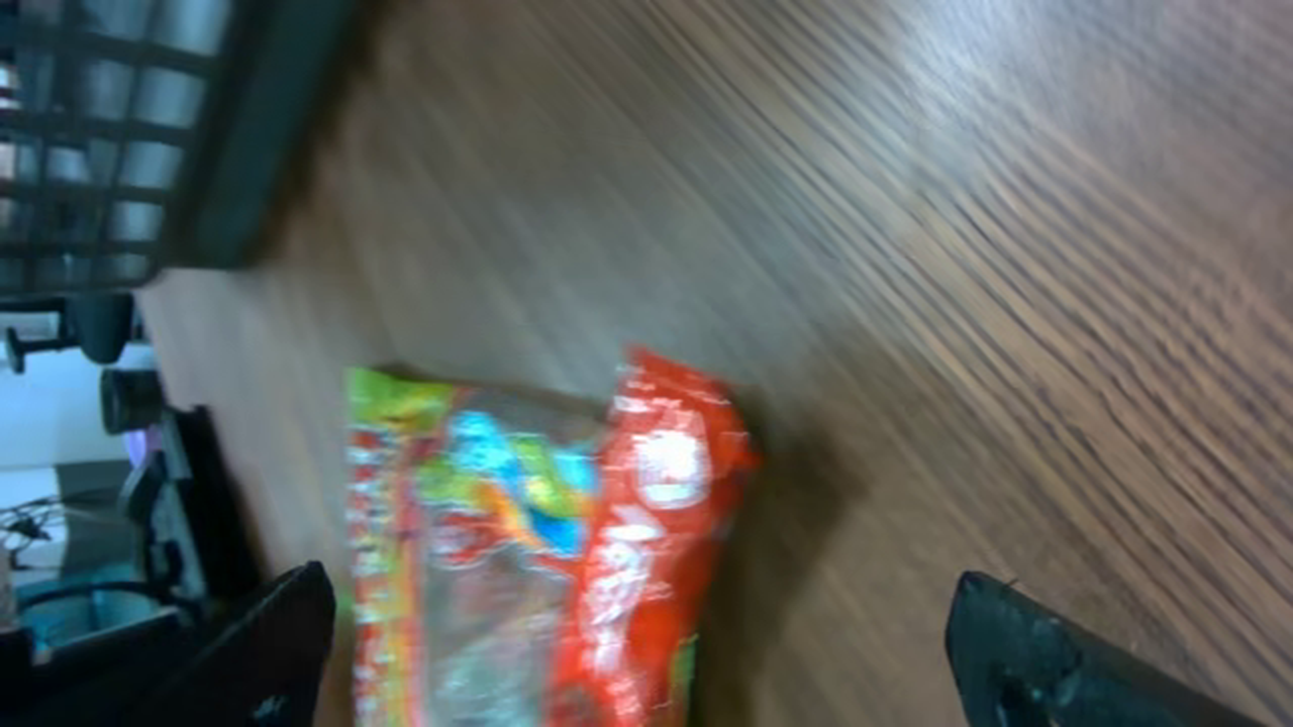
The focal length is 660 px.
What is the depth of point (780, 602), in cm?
15.3
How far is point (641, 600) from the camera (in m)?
0.135
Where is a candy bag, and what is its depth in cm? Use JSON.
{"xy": [675, 457], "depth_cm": 12.5}
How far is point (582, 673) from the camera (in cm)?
14.8
